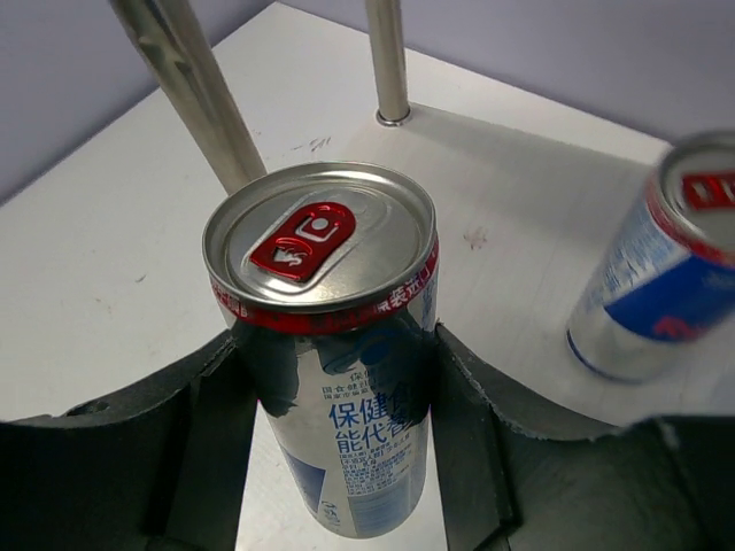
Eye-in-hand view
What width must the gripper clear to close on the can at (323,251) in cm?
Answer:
Best guess: 4.8cm.
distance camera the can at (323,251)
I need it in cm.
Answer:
It's 10.0cm away.
